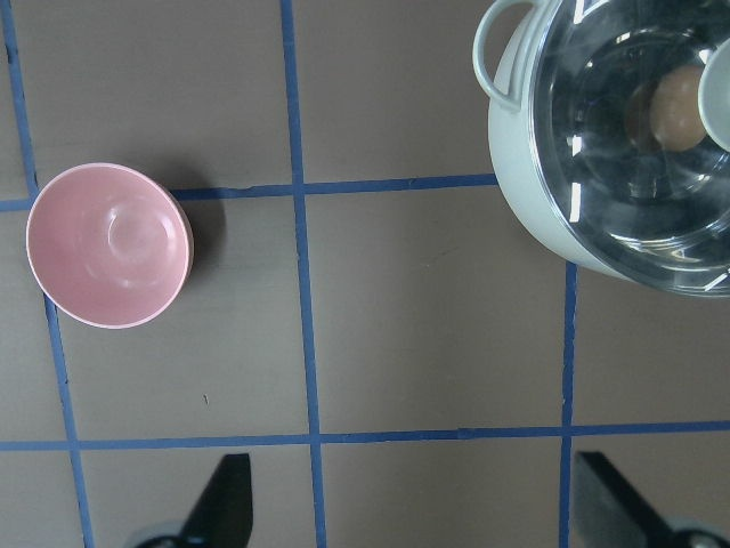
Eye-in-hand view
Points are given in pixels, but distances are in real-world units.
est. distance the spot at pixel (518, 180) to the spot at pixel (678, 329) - 230 mm
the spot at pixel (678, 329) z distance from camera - 477 mm
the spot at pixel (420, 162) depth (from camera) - 458 mm
